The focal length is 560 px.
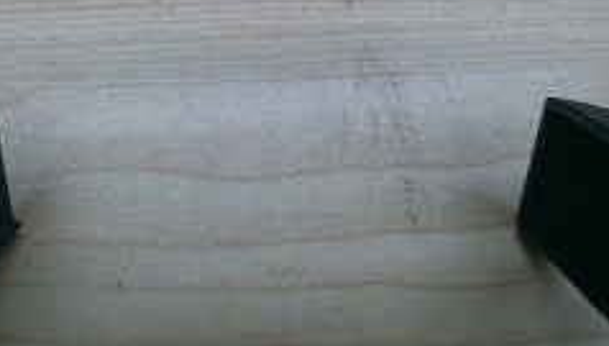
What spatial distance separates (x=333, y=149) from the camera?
0.347 feet

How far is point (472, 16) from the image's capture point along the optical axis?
12.0cm

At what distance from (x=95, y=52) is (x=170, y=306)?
52mm

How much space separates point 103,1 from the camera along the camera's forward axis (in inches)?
4.34

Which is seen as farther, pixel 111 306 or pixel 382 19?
pixel 382 19

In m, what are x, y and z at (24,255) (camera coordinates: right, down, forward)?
(-0.049, 0.014, 0.092)

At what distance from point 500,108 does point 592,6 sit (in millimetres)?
34

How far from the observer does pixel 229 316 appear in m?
0.094

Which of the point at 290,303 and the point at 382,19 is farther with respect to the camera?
the point at 382,19

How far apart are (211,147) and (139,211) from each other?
0.058 feet

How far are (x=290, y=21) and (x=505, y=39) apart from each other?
4.4 centimetres

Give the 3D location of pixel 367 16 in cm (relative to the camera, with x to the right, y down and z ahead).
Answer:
(1.3, -3.3, 11.7)

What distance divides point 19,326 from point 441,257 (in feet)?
0.240

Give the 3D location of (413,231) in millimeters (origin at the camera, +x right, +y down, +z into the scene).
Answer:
(19, 10, 103)

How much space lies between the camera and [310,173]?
0.104m

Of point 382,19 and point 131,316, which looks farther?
point 382,19

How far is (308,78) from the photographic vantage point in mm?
110

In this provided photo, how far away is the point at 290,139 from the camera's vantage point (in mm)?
106

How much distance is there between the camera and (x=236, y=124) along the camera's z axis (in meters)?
0.105

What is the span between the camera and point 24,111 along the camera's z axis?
100mm

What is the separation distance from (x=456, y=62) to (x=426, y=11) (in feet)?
0.043
